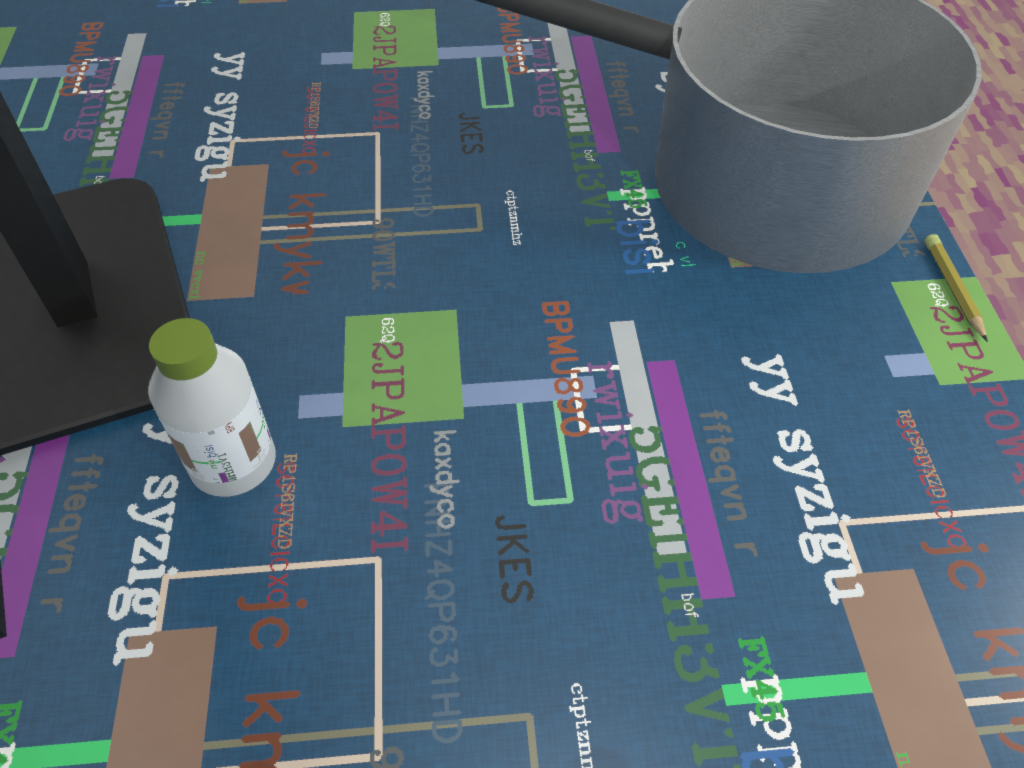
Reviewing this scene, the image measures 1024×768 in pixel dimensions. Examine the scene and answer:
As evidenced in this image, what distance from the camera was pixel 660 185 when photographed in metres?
0.675

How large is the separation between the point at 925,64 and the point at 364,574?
527 millimetres

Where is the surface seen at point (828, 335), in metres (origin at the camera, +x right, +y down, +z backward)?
(0.209, -0.032, -0.599)

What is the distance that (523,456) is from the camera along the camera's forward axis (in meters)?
0.539

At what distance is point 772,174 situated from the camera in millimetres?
574

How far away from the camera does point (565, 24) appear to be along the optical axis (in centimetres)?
61.8

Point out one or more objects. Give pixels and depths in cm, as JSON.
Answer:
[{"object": "pencil", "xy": [956, 284], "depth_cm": 61.6}]

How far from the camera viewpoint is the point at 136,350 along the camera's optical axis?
574 millimetres

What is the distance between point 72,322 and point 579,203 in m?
0.359

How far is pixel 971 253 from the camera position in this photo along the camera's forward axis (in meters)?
1.907

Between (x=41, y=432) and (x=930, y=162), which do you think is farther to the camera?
(x=930, y=162)

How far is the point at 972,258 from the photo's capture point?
6.228ft

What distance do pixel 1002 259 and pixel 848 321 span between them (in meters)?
1.535

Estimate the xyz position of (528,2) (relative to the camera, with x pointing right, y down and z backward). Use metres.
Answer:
(0.011, -0.257, -0.611)

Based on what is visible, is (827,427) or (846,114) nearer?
(827,427)

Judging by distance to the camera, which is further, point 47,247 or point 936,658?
point 47,247

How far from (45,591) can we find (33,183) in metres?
0.232

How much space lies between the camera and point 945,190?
202.9 cm
